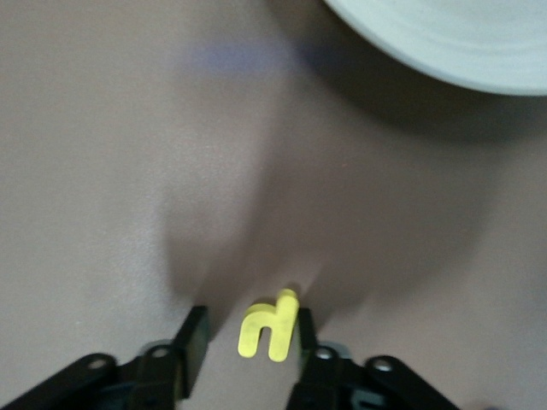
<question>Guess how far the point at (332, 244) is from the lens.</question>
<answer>14.7 cm</answer>
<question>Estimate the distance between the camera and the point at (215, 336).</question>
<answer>15.7 cm</answer>
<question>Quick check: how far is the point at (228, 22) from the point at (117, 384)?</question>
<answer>13.5 cm</answer>
